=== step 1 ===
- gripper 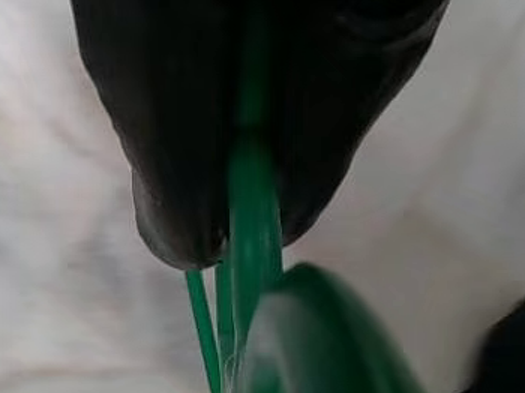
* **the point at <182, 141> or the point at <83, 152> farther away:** the point at <83, 152>
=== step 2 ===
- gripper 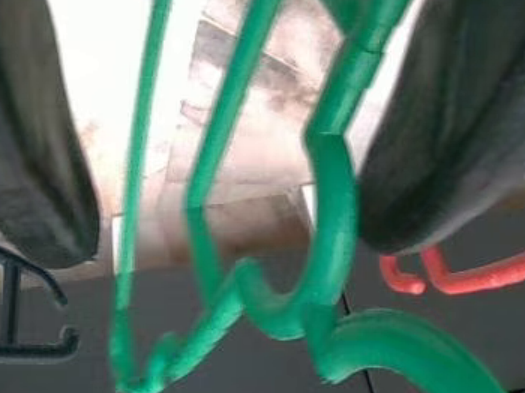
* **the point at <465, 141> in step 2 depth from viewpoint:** 3in
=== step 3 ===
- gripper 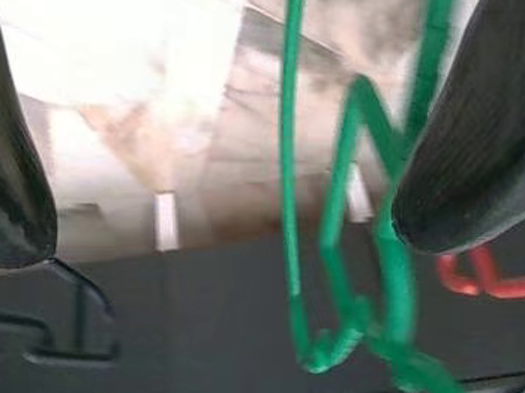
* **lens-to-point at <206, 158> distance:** 48in
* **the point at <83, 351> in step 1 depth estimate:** 25in
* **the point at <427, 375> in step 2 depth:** 3in
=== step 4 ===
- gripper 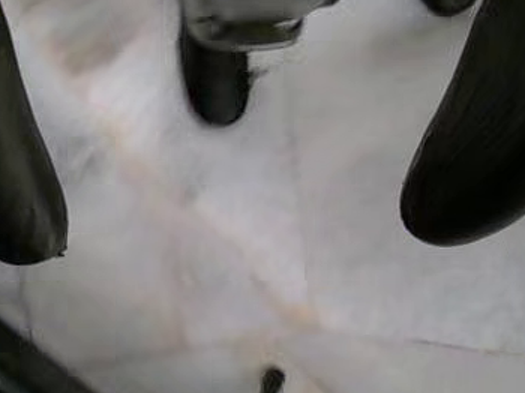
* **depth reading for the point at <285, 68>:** 25in
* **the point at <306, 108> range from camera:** 26in
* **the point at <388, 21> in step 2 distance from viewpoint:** 3in
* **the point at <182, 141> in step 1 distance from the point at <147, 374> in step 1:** 25in
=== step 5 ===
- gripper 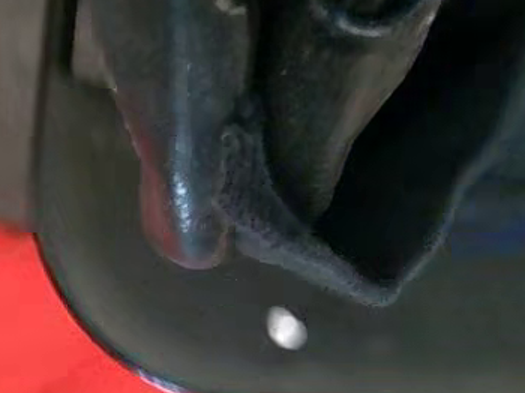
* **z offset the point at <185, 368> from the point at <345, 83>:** 10in
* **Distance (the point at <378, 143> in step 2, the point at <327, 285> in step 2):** 1in
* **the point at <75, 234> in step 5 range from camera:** 12in
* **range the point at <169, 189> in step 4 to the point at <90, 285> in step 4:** 5in
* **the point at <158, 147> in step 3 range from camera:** 46in
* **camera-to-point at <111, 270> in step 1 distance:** 25in
